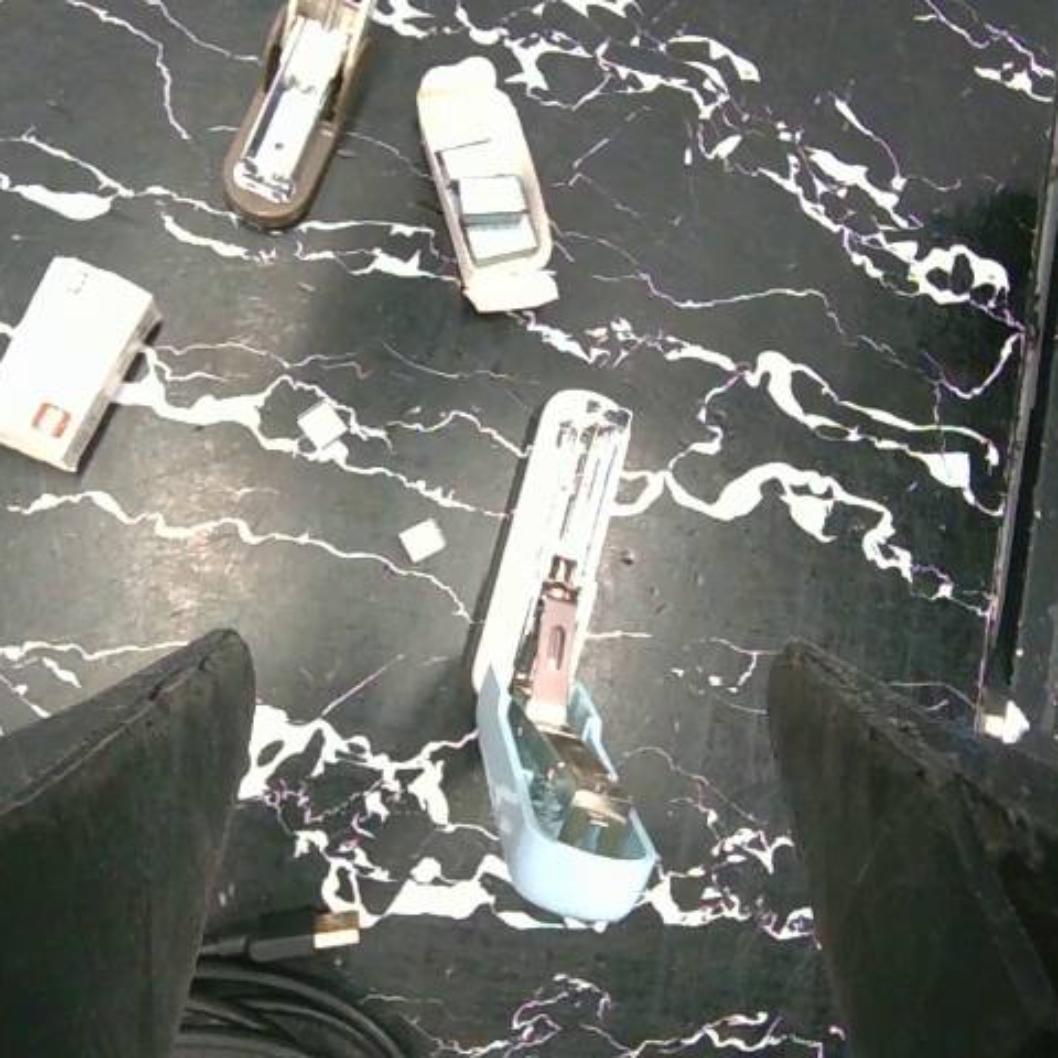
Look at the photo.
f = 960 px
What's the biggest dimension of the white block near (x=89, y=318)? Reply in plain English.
The object referred to as the white block near (x=89, y=318) is roughly 5.6cm long.
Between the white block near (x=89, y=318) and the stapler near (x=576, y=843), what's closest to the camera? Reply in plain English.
When the white block near (x=89, y=318) and the stapler near (x=576, y=843) are compared by distance to the camera, the closer is the stapler.
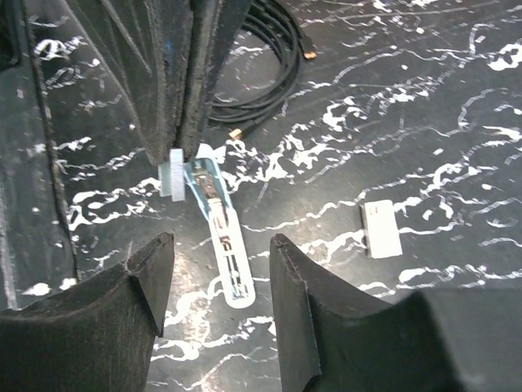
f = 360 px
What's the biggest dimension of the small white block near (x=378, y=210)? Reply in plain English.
The object referred to as the small white block near (x=378, y=210) is roughly 5.5cm long.
